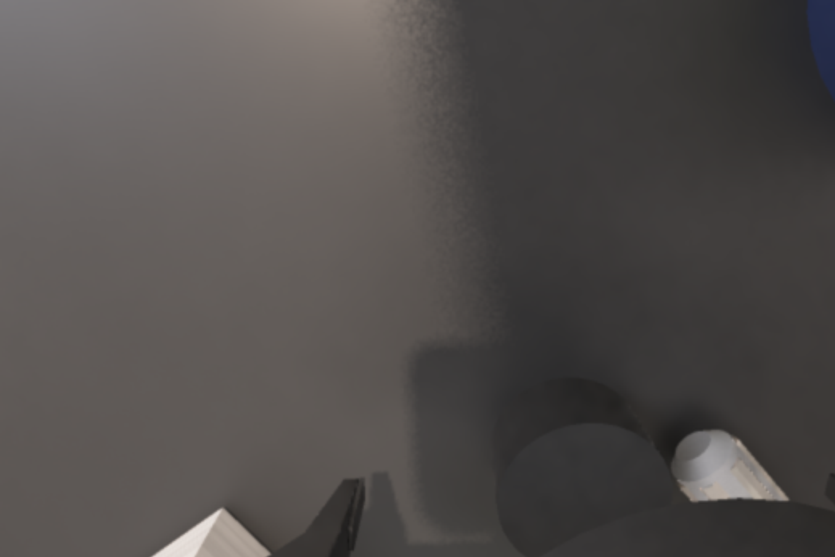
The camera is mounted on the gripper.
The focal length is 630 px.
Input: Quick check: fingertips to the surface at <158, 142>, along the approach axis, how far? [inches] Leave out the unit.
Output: 0.8
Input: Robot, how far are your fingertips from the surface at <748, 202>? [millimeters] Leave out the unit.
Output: 62
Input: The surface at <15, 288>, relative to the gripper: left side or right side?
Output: left
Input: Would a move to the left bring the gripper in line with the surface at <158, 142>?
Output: Yes.
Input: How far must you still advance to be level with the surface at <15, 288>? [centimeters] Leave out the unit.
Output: 2.1
